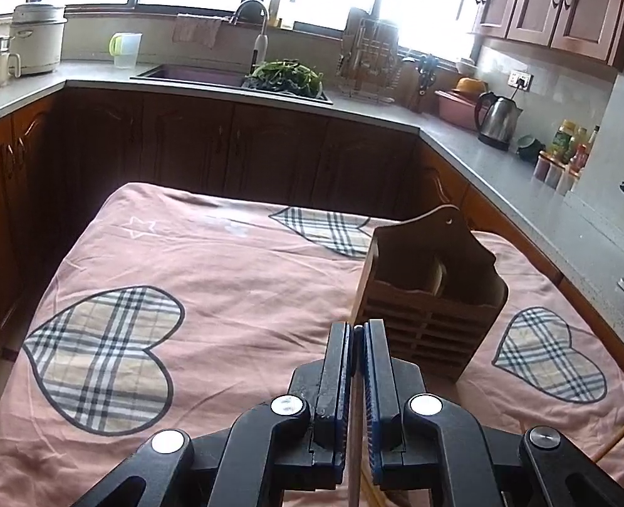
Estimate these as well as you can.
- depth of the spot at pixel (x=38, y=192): 1.163 meters
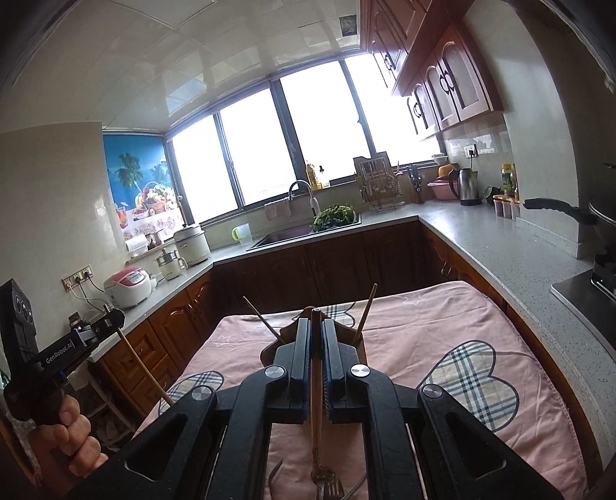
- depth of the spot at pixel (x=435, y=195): 1.554 meters
